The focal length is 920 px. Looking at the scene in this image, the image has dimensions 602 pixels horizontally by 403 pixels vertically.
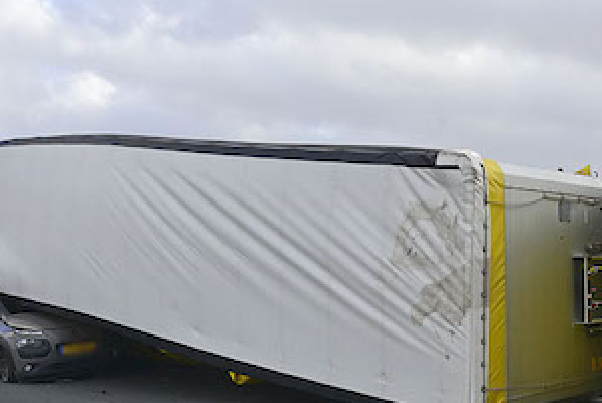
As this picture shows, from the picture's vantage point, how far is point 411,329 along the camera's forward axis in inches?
337

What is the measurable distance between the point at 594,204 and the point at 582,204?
0.31 meters

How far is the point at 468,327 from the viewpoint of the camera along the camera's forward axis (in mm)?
8191

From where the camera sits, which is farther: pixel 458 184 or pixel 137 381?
pixel 137 381

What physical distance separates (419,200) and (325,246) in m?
1.18

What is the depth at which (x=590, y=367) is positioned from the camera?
9.86 m

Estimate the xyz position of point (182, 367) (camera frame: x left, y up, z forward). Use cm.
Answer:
(175, -246, 1364)

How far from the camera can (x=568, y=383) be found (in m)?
9.44

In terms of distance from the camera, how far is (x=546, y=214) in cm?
924

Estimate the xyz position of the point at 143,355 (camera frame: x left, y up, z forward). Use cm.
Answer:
(235, -232, 1387)

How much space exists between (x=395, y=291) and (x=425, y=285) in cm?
34

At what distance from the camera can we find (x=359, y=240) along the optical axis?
8.99m

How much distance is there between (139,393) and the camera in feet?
37.6

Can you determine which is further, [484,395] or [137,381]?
[137,381]

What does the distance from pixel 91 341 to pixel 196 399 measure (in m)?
2.71

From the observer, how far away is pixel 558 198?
9.47m

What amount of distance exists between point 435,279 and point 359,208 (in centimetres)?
110

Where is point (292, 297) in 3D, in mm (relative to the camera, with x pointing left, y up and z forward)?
(80, -986, 9475)

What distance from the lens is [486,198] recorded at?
829cm

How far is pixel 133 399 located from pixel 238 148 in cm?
331

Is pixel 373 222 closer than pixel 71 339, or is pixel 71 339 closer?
pixel 373 222
